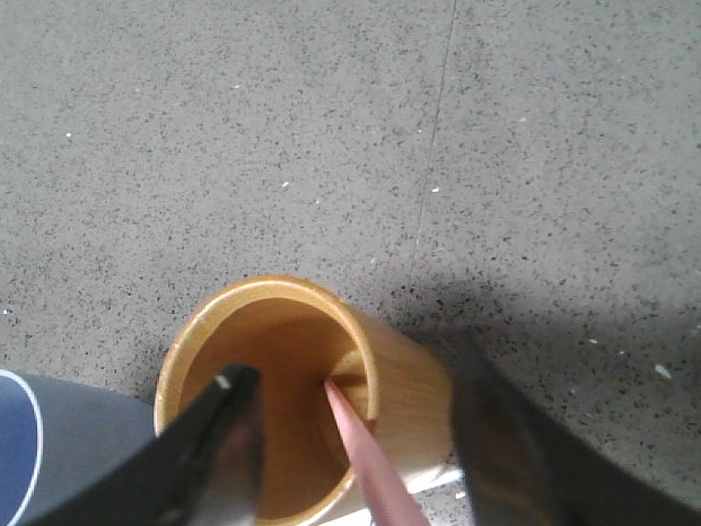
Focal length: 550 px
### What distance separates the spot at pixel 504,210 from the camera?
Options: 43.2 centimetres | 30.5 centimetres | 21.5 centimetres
30.5 centimetres

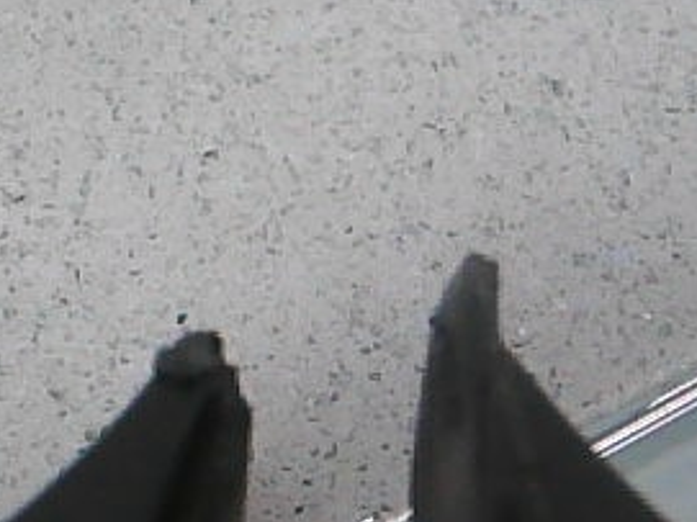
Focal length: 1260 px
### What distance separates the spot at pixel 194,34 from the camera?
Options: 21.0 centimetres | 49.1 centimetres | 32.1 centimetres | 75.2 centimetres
32.1 centimetres

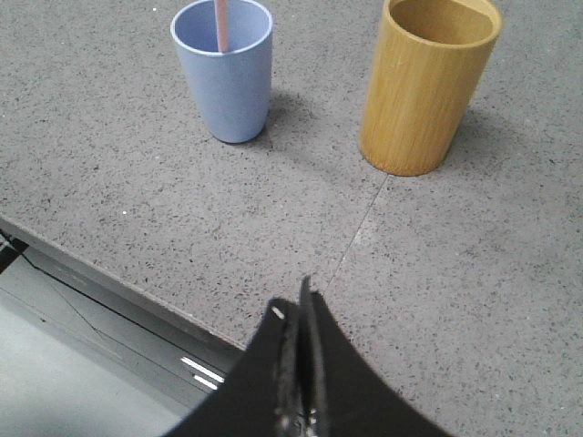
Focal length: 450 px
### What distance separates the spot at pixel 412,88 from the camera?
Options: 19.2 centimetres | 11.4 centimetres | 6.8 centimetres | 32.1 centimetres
32.1 centimetres

